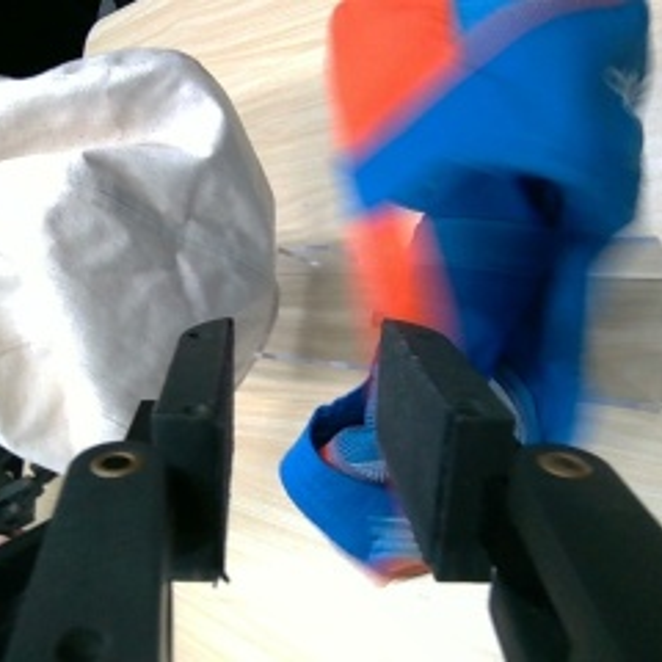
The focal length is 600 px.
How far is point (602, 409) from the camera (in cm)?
29.1
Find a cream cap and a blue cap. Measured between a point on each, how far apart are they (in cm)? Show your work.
Cream cap: at (73, 249), depth ≈ 22.9 cm
Blue cap: at (484, 208), depth ≈ 12.0 cm
Offset in the image plane ≈ 11.6 cm
Depth offset = 22.9 - 12.0 = 10.9 cm
Distance = √(offset in the image plane² + depth offset²) = √(11.6² + 10.9²) = 15.9 cm
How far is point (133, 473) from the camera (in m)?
0.068
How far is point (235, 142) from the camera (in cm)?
25.8
